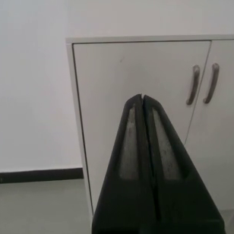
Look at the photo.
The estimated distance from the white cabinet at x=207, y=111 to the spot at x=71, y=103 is 0.419 m.
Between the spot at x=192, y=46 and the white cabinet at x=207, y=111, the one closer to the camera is the spot at x=192, y=46.
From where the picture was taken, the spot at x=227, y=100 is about 0.486 m away.
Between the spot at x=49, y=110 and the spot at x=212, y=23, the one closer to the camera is the spot at x=212, y=23.
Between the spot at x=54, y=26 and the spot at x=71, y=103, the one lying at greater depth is the spot at x=71, y=103.
